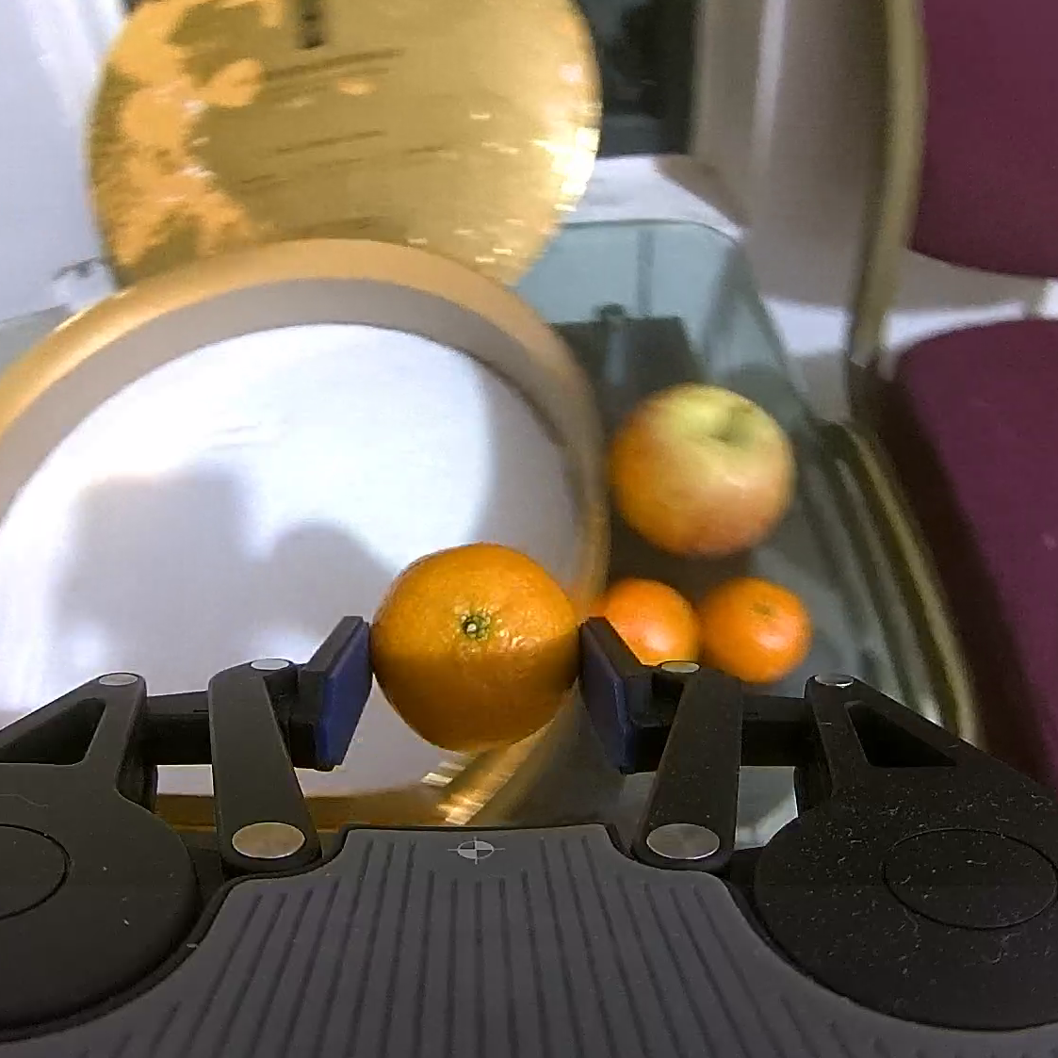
If the image is cropped to the columns between its right edge and the apple located at <701, 463>'s center, is the gold lid located at <350, 63>'s center inside the crop? No.
If a robot wrongly reported which side of the apple located at <701, 463> the gold lid located at <350, 63> is on, what did it report, left or right? Right.
